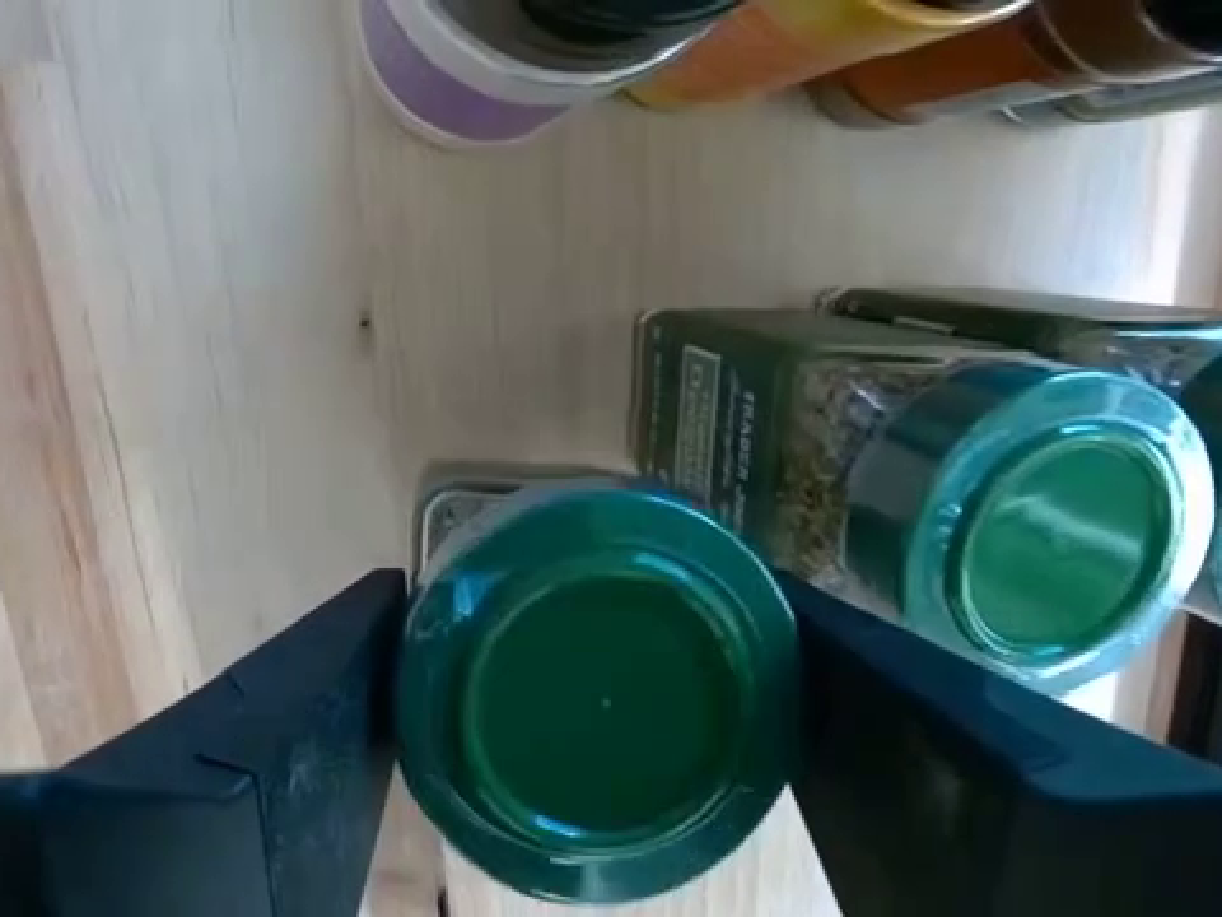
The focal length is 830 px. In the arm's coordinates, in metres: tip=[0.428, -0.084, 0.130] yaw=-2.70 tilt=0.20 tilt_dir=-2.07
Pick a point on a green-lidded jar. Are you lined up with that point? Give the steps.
Green-lidded jar: at (596, 694)
Where the gripper would land: (584, 600)
Error right in the image ≈ -0.006 m
Error up in the image ≈ 0.002 m
Image right, in the arm's axes = (cos(yaw), sin(yaw)) = (cos(-2.70), sin(-2.70)) = (-0.904, -0.427)
Image up, in the arm's axes = (-sin(yaw), cos(yaw)) = (0.427, -0.904)
Move = error right × image right + error up × image up = -0.006 × (-0.904, -0.427) + 0.002 × (0.427, -0.904) = (0.006, 0.001) m
Goal = tip + move = (0.428, -0.084) + (0.006, 0.001) = (0.434, -0.083) m
Length of the move = √(0.006² + 0.001²) = 0.006 m
Lined up (within 0.02 m)? 0.006 < 0.02, so yes
